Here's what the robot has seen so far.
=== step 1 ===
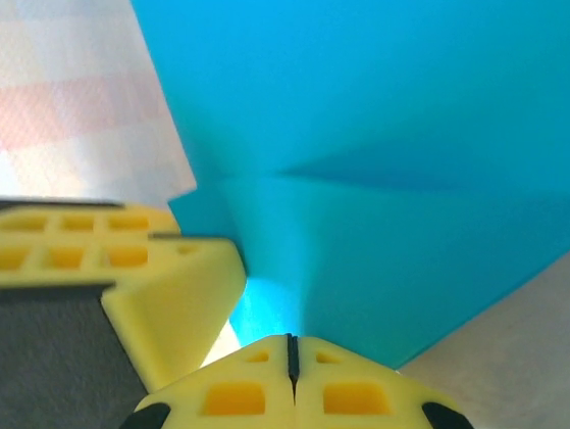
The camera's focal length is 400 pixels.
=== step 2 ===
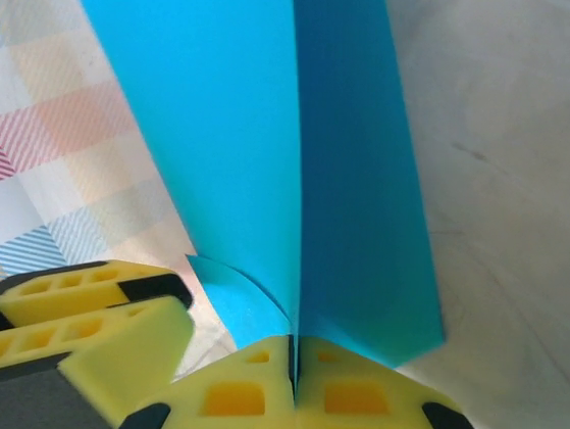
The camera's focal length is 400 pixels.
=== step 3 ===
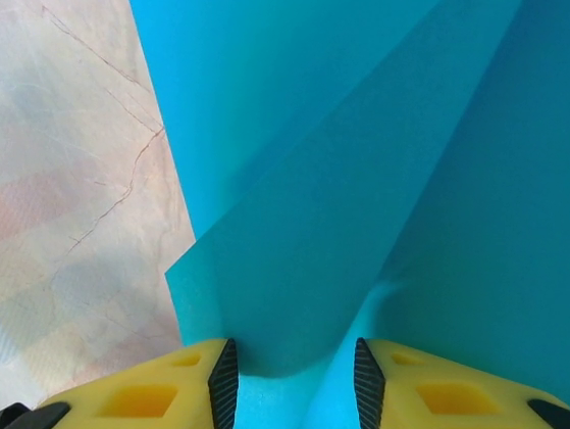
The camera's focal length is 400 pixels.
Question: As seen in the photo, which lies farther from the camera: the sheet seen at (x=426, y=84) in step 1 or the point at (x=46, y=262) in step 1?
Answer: the point at (x=46, y=262) in step 1

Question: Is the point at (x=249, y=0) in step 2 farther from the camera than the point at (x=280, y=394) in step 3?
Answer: no

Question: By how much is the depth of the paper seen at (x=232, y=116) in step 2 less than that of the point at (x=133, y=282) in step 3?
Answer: 7.1 centimetres

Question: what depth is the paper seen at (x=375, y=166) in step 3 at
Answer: ~7.5 centimetres

